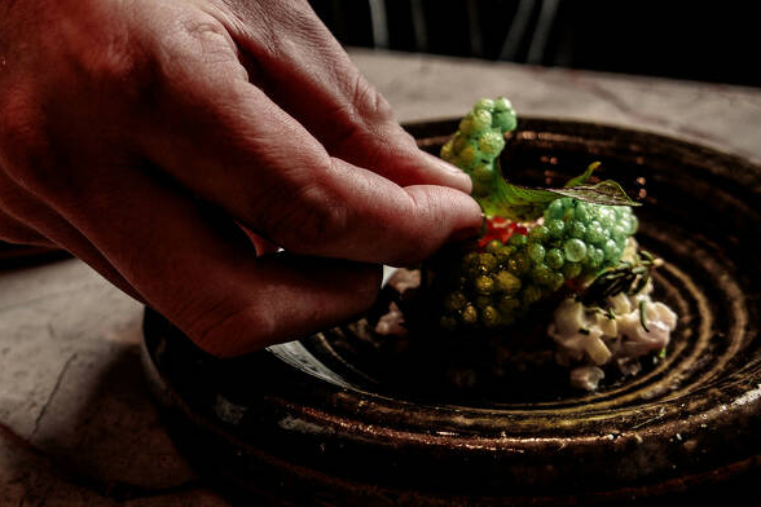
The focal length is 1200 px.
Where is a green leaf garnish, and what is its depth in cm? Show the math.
Position in the image: (542, 197)
Edges: (476, 199), (639, 203)
Span in pixels = √((639 − 476)² + (203 − 199)²) = 163 px
Actual span ≈ 4.3 cm
Depth = focal length × actual span / span in pixels = 1200 × 4.3 / 163 = 31.7 cm
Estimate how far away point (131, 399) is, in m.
0.352
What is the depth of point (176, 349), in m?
0.315
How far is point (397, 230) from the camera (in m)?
0.279
